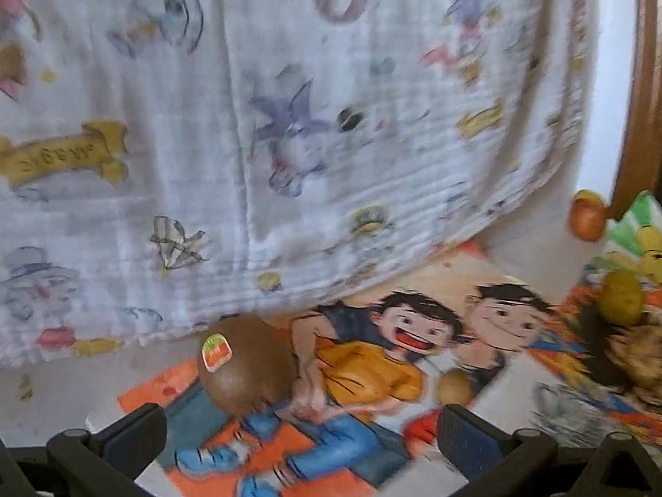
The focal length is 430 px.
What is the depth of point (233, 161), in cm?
21.2
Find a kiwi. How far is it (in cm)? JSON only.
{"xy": [255, 378], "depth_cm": 23.6}
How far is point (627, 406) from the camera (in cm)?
25.6
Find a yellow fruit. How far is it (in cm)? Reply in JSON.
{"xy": [621, 301], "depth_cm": 32.3}
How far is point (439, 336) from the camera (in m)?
0.332
